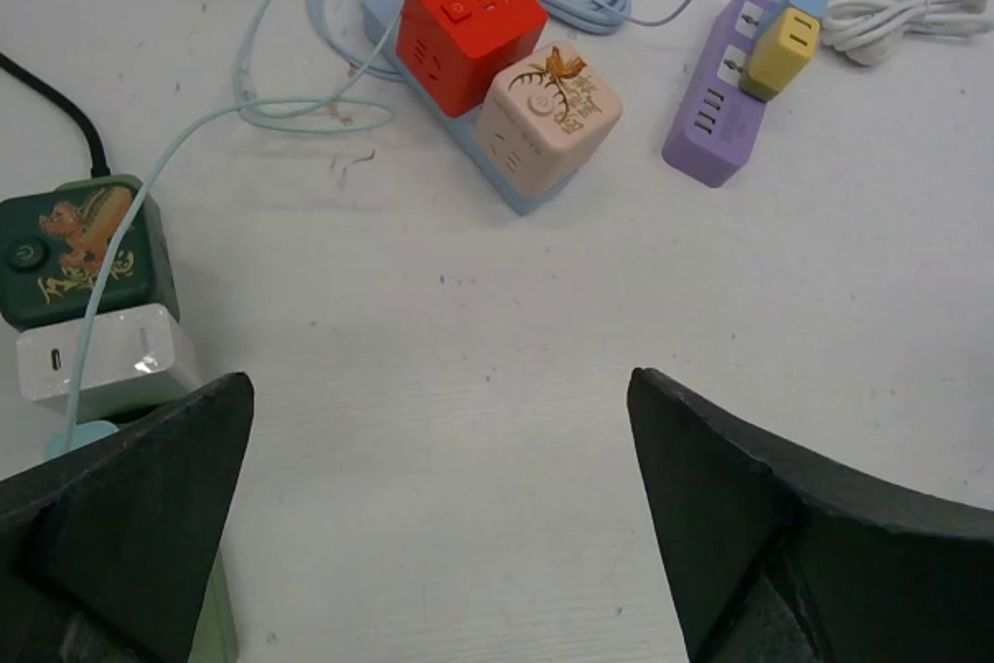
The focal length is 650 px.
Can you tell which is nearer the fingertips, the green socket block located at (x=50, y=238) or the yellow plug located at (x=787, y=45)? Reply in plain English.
Of the yellow plug located at (x=787, y=45) and the green socket block located at (x=50, y=238), the fingertips are closer to the green socket block.
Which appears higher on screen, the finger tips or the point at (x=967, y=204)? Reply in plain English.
In the photo, the point at (x=967, y=204) appears higher than the finger tips.
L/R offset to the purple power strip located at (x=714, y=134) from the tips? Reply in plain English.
The sideways correction needed to align the end effector with the purple power strip located at (x=714, y=134) is 0.17 meters to the right.
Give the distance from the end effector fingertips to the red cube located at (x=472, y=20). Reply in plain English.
Measured at the fingertips, my distance to the red cube located at (x=472, y=20) is 0.25 meters.
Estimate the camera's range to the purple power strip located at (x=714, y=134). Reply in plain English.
The camera is separated from the purple power strip located at (x=714, y=134) by 0.42 meters.
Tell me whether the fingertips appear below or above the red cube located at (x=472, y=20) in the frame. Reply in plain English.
In the frame, the fingertips are below the red cube located at (x=472, y=20).
